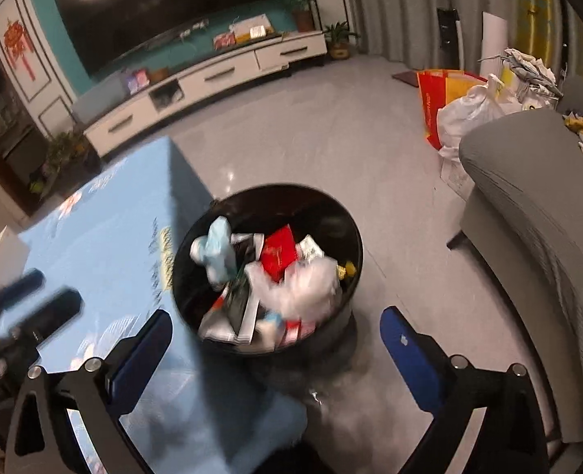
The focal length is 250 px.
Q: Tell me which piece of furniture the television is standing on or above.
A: The television is above a white cabinet with drawers.
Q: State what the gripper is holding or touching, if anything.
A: The gripper isn't visibly holding or touching anything.
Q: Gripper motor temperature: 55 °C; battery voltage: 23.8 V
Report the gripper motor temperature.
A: 55 °C
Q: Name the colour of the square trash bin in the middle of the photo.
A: The bin is round, not square; it's black.
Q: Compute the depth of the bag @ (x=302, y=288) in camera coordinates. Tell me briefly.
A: Close to 9.9 inches.
